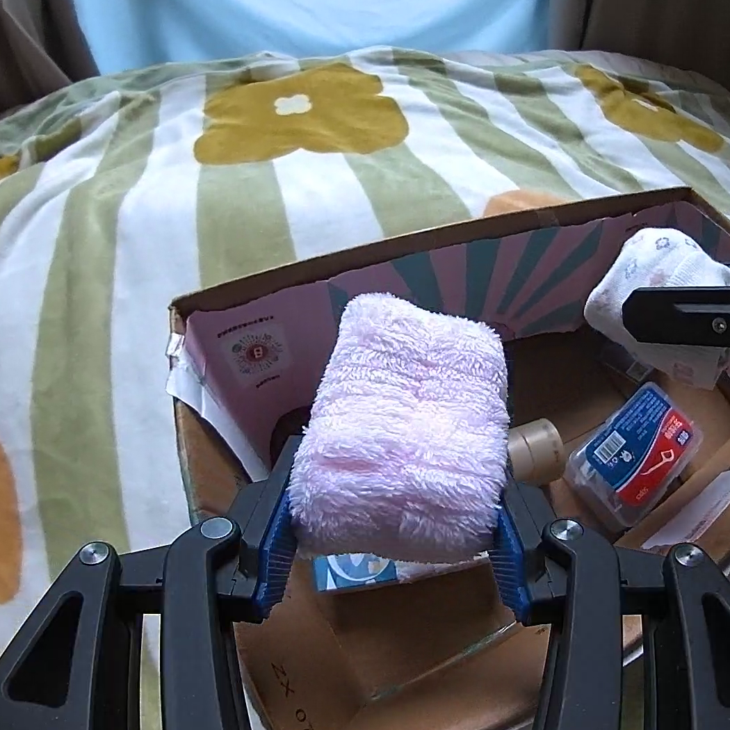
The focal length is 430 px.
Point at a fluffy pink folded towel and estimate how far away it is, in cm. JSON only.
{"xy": [403, 423], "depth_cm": 10.1}
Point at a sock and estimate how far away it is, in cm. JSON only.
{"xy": [650, 274], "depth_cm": 14.1}
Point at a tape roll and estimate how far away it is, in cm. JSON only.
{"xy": [539, 451], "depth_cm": 19.5}
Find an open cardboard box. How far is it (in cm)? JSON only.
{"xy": [323, 277], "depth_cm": 17.3}
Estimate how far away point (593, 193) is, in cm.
37.9
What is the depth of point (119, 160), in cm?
38.7
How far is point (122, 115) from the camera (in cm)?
43.2
